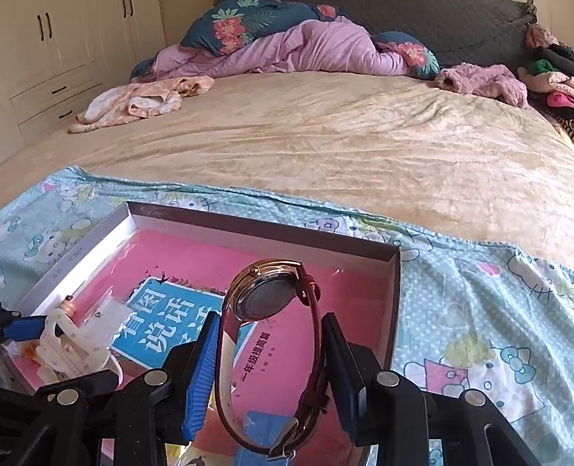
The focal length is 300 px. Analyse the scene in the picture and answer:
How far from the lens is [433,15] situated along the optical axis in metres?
1.24

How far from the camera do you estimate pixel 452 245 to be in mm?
287

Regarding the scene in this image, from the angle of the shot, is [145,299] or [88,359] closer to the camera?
[88,359]

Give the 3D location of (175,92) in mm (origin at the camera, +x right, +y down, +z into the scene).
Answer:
(-370, -483, 894)

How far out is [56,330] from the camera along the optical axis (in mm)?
159

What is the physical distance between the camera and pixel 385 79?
3.512 ft

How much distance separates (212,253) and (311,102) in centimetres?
60.3

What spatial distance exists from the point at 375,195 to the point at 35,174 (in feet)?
2.60

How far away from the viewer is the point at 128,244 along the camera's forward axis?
0.31m

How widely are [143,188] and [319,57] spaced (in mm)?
1068

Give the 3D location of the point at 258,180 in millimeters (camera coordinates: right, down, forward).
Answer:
(-39, -72, 410)

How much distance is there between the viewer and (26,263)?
0.877 feet

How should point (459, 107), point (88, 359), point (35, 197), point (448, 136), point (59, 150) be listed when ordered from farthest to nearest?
point (459, 107), point (59, 150), point (448, 136), point (35, 197), point (88, 359)

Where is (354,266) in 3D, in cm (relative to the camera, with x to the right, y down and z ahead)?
(5.9, 2.9, 25.8)

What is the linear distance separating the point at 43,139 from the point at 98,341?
3.699 feet

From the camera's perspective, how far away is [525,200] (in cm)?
37.0

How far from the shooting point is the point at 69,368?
0.443ft

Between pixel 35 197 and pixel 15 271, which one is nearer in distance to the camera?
pixel 15 271

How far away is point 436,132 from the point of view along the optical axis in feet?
1.86

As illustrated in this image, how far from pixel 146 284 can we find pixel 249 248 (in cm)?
10.6

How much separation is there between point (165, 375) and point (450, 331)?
0.22 meters

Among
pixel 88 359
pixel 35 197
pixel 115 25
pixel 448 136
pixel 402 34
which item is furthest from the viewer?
pixel 115 25

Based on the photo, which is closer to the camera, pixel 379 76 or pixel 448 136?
pixel 448 136
